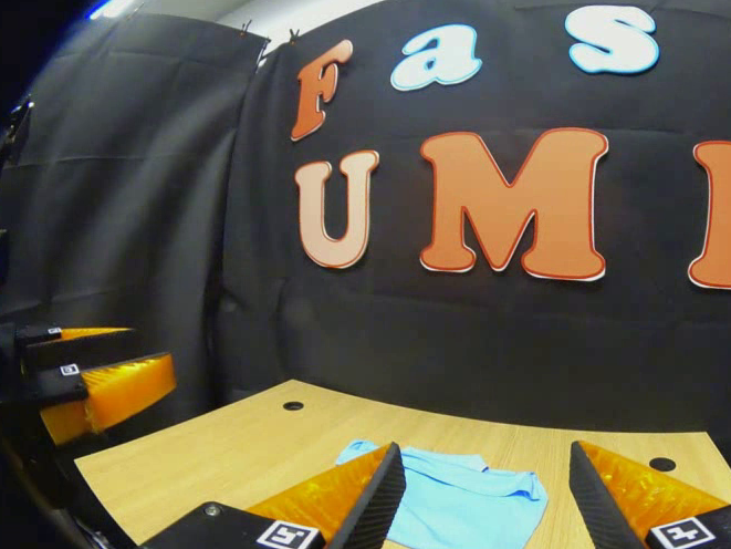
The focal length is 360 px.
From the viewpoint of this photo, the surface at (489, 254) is 61.9 cm away.
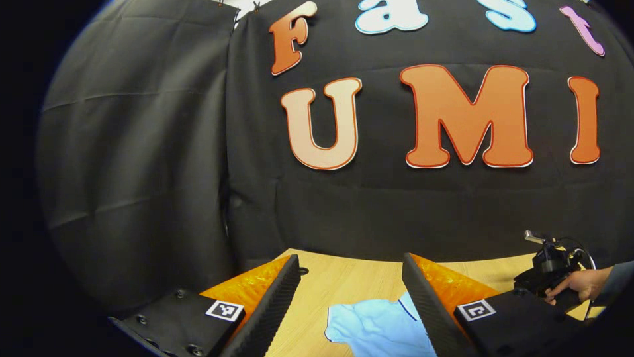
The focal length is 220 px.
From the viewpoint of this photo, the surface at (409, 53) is 45.8 cm away.
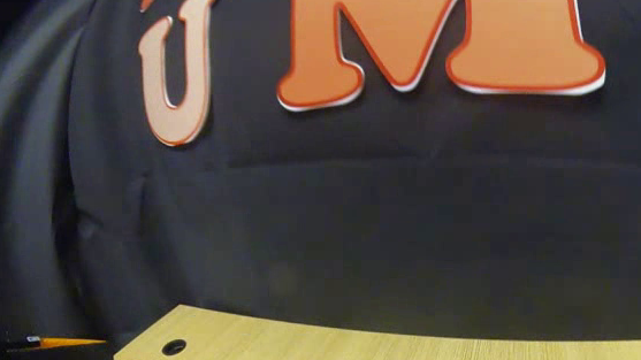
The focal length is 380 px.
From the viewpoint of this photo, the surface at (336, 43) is 39.1 cm away.
